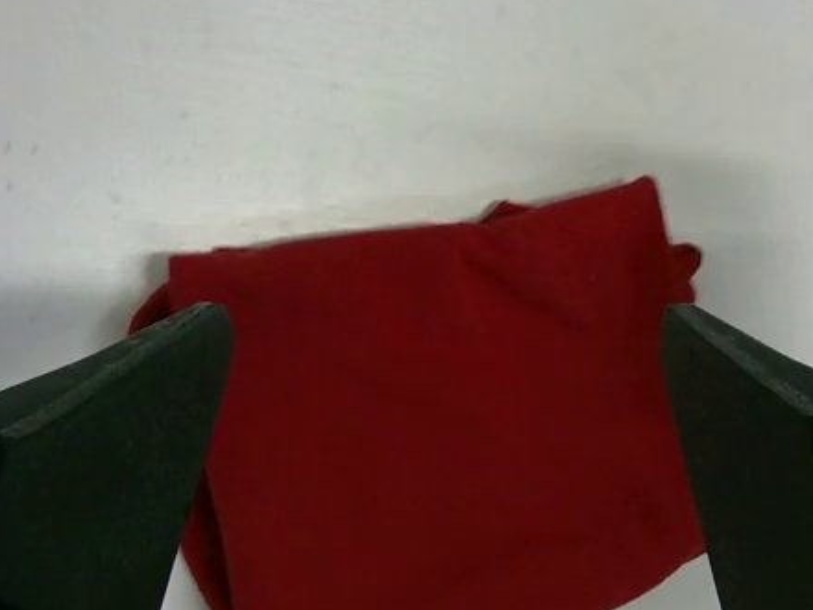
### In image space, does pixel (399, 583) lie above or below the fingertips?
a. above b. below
b.

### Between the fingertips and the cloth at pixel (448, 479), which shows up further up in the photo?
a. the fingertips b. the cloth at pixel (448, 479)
a.

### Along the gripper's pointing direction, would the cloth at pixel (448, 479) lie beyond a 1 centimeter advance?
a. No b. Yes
b.

